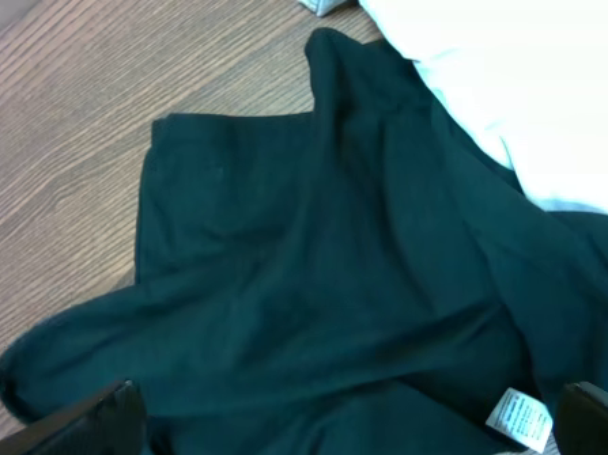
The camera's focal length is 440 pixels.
1. To get my fingers lined up with the white label at (520, 420), which way and how far do I move sideways?
Right: 97 millimeters
2. Give the vertical distance between the gripper's pointing direction and the white label at (520, 420) in the hand-mounted camera view.
Down: 126 millimeters
3. the depth at the white label at (520, 420)?
252 millimeters
